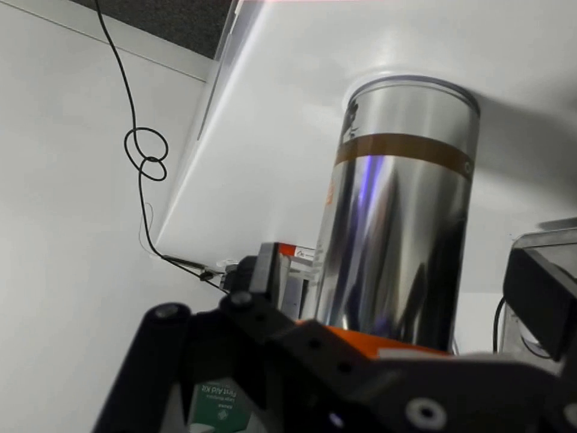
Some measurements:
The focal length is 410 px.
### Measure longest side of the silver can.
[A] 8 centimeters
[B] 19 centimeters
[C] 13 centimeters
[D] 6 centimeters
[C] 13 centimeters

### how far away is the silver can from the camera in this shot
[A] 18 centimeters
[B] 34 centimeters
[A] 18 centimeters

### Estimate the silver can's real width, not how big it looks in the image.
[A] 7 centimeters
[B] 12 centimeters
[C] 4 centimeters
[A] 7 centimeters

